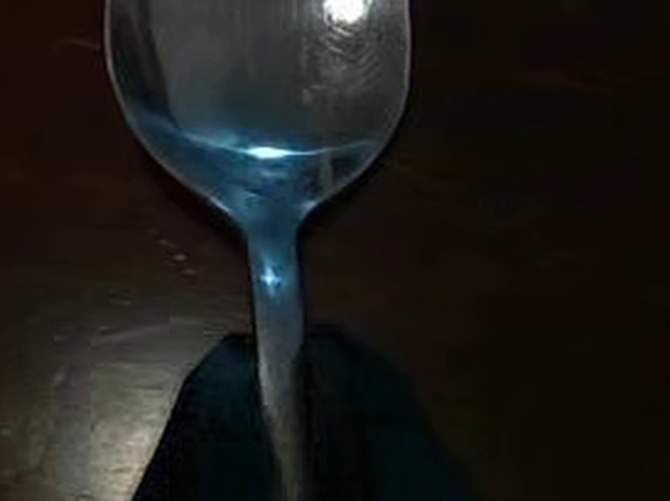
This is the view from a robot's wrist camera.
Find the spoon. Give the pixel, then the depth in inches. (261, 25), 4.5 inches
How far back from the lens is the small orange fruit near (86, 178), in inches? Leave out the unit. Not in frame.
